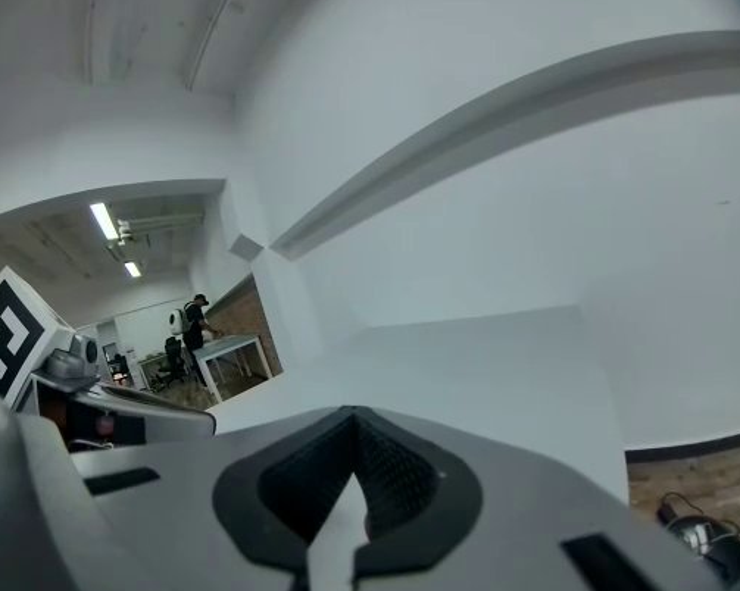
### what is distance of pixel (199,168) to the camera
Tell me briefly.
The depth at pixel (199,168) is 4.5 feet.

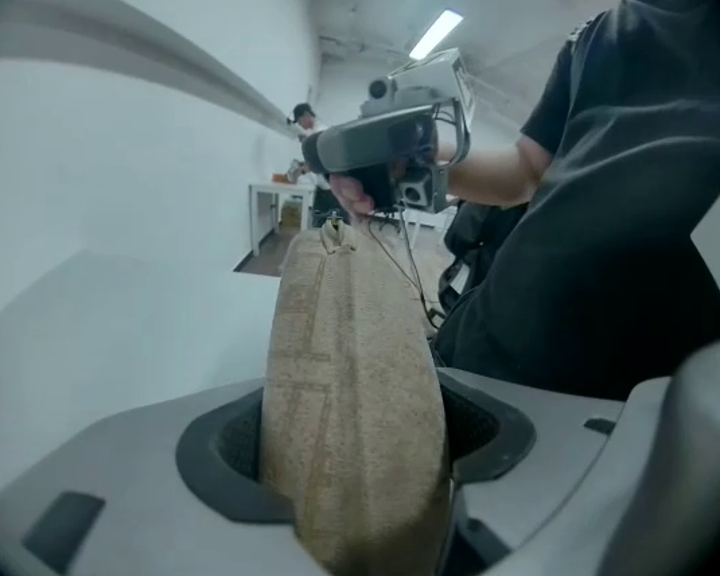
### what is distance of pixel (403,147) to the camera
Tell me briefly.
The depth at pixel (403,147) is 0.4 feet.

